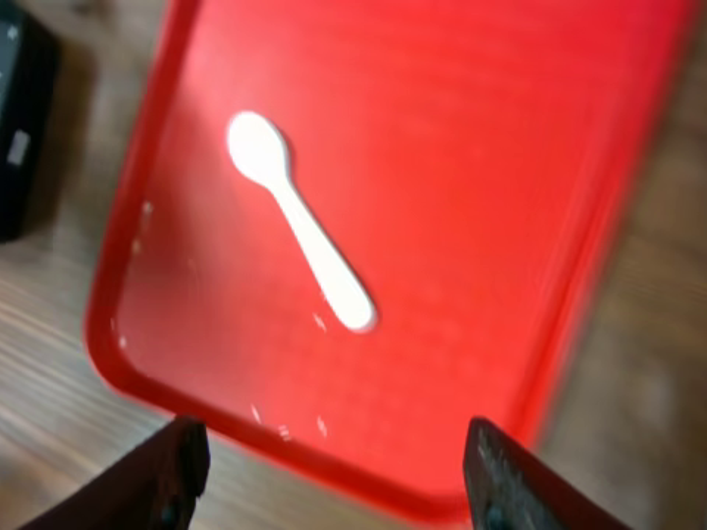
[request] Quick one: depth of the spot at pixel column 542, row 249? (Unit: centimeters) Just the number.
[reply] 28.2
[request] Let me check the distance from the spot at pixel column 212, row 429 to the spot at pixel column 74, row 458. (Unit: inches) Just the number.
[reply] 4.9
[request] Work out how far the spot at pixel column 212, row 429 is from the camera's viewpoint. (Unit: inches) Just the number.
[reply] 12.2
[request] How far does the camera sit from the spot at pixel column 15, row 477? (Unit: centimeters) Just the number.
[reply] 35.2
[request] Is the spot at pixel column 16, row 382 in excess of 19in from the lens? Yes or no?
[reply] no
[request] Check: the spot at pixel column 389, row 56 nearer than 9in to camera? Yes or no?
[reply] no
